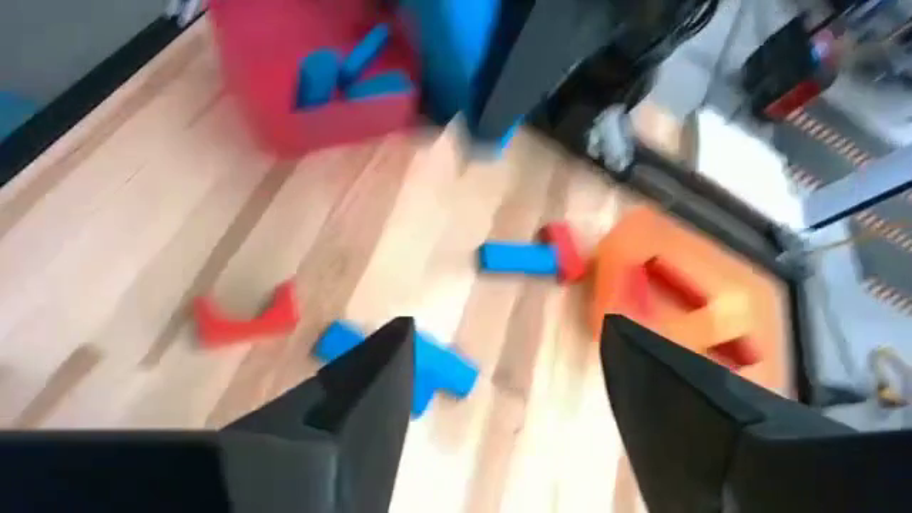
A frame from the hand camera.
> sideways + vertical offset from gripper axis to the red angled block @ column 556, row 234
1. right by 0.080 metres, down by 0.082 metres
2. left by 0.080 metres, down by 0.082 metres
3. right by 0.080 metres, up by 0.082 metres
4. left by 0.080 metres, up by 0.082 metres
1. right by 0.080 metres, down by 0.082 metres
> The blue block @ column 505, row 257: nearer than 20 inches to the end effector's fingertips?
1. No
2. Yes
2. Yes
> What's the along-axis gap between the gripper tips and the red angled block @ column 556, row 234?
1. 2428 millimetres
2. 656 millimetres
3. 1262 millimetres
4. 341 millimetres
4. 341 millimetres
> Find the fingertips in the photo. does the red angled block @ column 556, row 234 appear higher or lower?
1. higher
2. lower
1. higher
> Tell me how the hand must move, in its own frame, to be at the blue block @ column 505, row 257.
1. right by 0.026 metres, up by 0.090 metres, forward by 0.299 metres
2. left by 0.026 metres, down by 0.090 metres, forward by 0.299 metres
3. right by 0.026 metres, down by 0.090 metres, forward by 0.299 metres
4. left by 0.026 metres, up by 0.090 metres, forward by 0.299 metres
3. right by 0.026 metres, down by 0.090 metres, forward by 0.299 metres
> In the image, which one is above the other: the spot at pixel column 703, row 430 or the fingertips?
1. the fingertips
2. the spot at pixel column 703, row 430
1. the fingertips
